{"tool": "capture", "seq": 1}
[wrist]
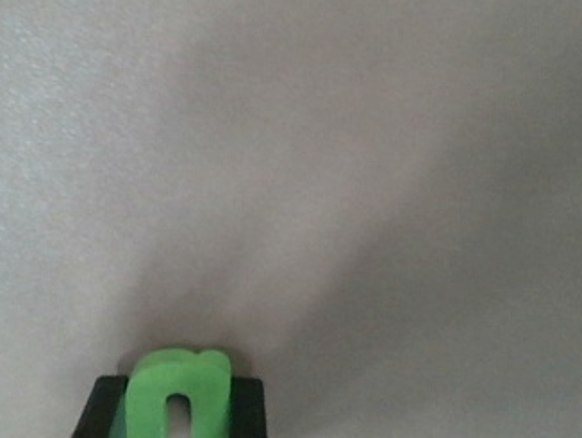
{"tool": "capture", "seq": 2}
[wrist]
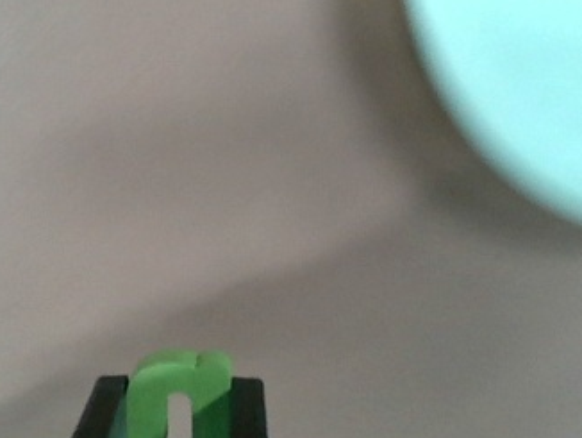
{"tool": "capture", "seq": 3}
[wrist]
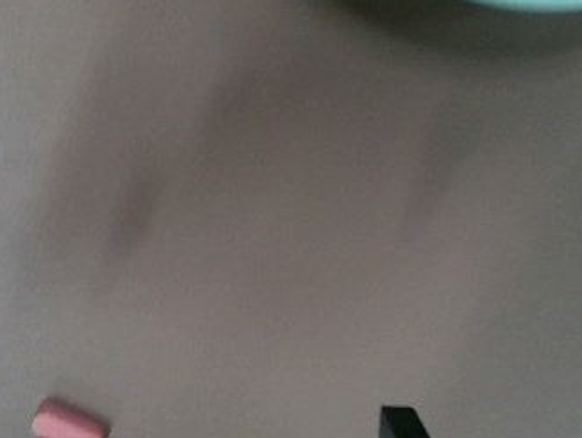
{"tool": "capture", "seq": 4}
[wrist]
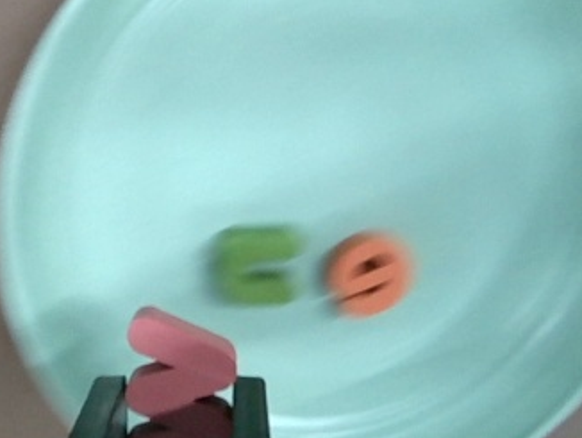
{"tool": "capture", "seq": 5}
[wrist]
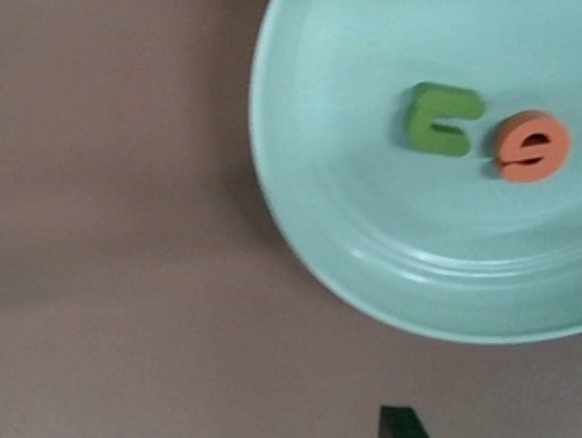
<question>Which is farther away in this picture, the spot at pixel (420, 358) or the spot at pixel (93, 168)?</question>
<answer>the spot at pixel (420, 358)</answer>
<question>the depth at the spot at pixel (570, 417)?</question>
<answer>approximately 340mm</answer>
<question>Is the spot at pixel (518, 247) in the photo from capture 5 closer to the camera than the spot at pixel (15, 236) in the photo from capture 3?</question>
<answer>no</answer>
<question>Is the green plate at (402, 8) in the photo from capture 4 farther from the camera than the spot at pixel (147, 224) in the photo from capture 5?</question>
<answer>no</answer>
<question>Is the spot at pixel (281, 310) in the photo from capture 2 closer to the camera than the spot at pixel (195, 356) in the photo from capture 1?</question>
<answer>no</answer>
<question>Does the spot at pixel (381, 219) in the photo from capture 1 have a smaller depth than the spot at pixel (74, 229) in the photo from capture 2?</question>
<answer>yes</answer>
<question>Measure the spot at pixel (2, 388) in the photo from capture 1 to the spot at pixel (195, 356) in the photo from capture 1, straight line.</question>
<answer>approximately 49mm</answer>
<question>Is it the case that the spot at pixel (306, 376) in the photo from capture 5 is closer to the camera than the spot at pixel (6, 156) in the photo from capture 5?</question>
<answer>no</answer>
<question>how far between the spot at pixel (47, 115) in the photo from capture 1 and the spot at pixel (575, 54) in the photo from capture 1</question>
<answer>approximately 114mm</answer>
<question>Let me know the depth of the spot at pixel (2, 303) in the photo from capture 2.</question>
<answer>approximately 204mm</answer>
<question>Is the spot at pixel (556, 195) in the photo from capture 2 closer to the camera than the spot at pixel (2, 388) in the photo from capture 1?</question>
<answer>no</answer>
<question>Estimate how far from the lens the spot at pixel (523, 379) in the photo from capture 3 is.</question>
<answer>approximately 273mm</answer>
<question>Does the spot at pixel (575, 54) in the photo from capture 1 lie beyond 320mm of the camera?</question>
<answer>no</answer>
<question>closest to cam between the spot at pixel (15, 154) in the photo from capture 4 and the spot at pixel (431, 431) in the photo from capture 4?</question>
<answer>the spot at pixel (15, 154) in the photo from capture 4</answer>
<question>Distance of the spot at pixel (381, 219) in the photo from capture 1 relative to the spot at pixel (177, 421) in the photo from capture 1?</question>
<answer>approximately 68mm</answer>
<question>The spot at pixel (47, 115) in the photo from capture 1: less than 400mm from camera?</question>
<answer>yes</answer>
